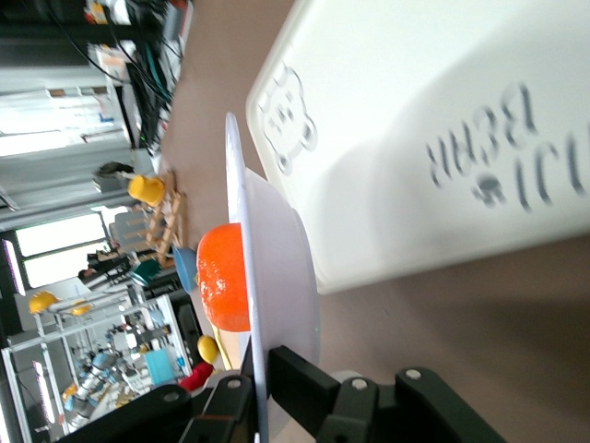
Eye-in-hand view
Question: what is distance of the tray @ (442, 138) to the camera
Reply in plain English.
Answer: The camera sees the tray @ (442, 138) at a depth of 0.250 m.

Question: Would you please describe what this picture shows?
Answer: A sideways view of a cluttered indoor workspace shows a black gripper holding a white dish near a shiny orange-red item, beside a pale board or tray printed with a cartoon animal and lettering on a brown surface.

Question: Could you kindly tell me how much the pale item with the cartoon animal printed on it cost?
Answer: I'm sorry, but I can't tell its price from the photo.

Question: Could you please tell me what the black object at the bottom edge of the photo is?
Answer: It appears to be the black jaws of a gripper, holding the edge of a white dish.

